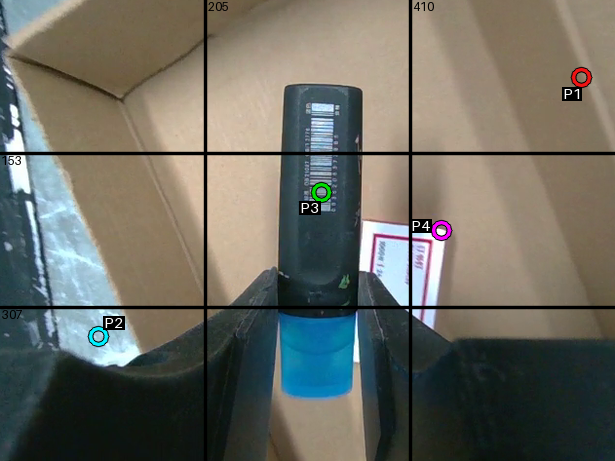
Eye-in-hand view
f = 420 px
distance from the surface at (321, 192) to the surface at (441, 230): 9 cm
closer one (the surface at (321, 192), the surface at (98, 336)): The surface at (321, 192)
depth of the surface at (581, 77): 17 cm
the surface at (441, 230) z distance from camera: 19 cm
